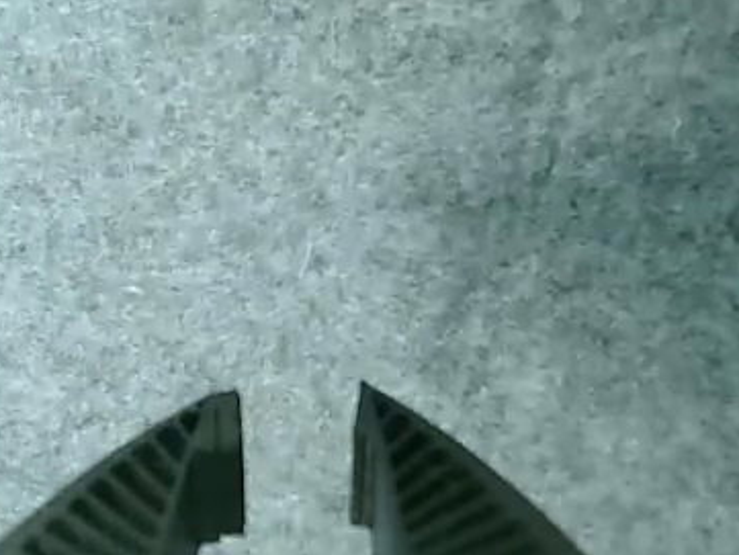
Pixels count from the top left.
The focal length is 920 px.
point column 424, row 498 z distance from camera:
0.110m
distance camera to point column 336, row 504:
0.190m
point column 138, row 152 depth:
0.185m
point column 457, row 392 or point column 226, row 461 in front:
point column 226, row 461
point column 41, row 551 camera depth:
0.097m
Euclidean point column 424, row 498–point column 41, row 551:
0.044m
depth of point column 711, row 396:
0.174m
